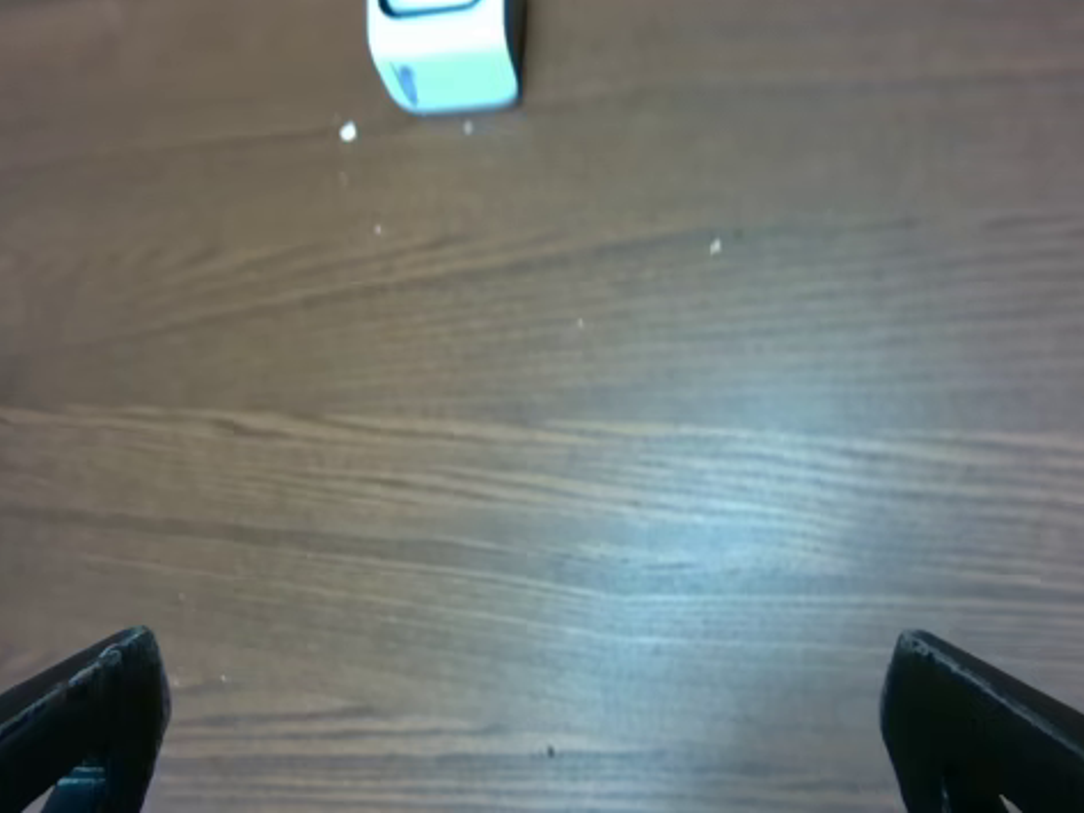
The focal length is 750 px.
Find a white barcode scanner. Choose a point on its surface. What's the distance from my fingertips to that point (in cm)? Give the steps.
Where the fingertips would meet: at (518, 670), depth ≈ 9.5 cm
White barcode scanner: at (443, 30), depth ≈ 44.7 cm
Forward = object depth - fingertip depth = 44.7 - 9.5 = 35.2 cm
Right of the fingertips ≈ -4.6 cm
Down from the fingertips ≈ -25.7 cm
Straight-line distance = sqrt(forward^2 + right^2 + down^2) = sqrt(35.2^2 + (-4.6)^2 + (-25.7)^2) = 43.8 cm
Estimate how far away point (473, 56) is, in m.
0.455
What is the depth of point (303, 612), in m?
0.431
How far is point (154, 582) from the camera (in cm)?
46.5
